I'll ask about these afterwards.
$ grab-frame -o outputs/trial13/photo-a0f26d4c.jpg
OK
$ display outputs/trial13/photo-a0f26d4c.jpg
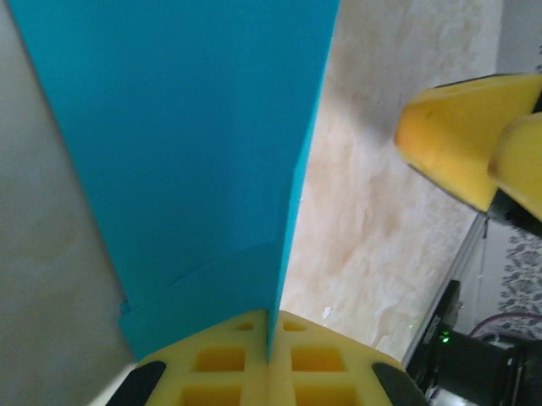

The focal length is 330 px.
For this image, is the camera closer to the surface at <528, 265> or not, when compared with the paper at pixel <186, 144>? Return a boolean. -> False
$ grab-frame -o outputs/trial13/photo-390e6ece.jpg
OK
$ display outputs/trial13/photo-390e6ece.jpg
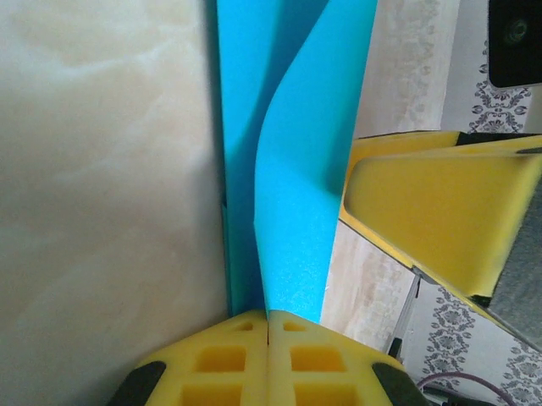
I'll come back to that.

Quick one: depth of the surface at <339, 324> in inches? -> Around 7.7in.
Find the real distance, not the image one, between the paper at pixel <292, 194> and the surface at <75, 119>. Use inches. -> It comes to 2.2in.
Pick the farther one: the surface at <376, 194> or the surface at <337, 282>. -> The surface at <337, 282> is further away.
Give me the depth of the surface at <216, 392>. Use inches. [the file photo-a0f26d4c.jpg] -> 2.4in from the camera.
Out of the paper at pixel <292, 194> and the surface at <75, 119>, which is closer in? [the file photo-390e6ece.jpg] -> That's the surface at <75, 119>.
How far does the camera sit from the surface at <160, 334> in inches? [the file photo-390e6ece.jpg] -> Somewhere near 2.8in.
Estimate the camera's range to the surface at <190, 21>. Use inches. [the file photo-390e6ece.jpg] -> Roughly 2.5in from the viewpoint.
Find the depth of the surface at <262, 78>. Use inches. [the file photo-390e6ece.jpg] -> The depth is 3.0in.
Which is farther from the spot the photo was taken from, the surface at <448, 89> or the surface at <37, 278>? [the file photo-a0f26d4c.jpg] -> The surface at <448, 89> is farther.
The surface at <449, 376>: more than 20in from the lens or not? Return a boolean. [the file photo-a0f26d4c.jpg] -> False
